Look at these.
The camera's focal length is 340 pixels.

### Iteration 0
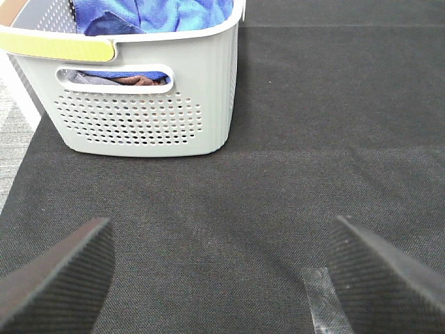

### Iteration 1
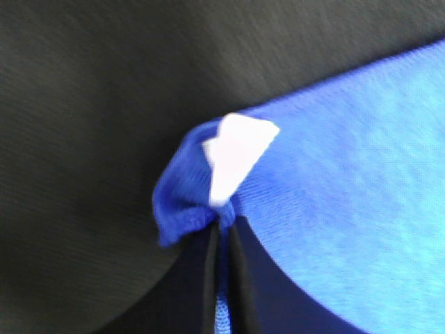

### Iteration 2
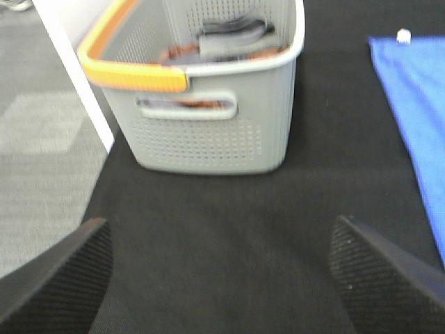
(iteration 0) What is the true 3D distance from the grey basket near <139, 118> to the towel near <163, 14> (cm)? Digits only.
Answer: 26
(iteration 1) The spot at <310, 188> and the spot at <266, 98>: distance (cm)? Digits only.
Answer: 4
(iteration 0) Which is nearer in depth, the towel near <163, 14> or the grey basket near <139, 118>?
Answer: grey basket
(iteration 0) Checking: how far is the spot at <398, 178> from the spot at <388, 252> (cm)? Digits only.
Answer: 40
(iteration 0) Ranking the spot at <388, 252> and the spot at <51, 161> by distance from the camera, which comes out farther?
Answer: spot at <51, 161>
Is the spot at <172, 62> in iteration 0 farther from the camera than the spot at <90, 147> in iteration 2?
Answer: Nope.
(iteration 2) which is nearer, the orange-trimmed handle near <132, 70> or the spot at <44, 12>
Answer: orange-trimmed handle near <132, 70>
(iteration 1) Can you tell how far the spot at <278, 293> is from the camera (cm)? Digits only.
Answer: 7
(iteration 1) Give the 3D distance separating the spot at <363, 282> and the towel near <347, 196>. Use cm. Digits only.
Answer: 4
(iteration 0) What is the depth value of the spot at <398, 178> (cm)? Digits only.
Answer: 44
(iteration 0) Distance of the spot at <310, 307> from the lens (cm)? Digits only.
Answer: 34
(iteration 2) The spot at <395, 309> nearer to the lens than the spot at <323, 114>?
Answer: Yep.
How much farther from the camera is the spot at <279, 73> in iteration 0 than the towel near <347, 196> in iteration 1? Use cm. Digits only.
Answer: 46
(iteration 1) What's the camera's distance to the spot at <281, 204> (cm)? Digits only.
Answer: 13
